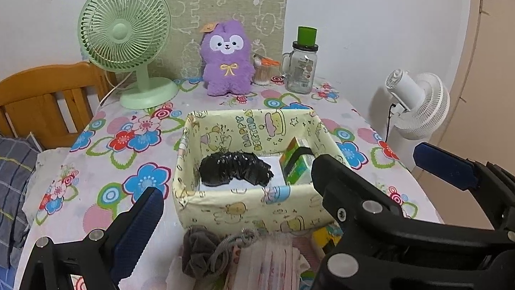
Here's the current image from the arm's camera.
Operator: Ignore everything else; how wide is the purple plush toy at x=226, y=47? Give it in cm. Round it. Digits only.
Robot: 12
Operator: Where along the depth axis is the pale yellow-green fabric box at x=262, y=132, counting from the camera? Give it in cm. Round it. Digits only.
Robot: 34
Operator: Which has the lower depth value, the purple plush toy at x=226, y=47 or the green fan at x=124, y=26?
Robot: green fan
Operator: What's the as-the-crow-flies distance from the green fan at x=124, y=26 to the pale yellow-green fabric box at x=262, y=132? Give it in cm. Round it. Digits only.
Robot: 34
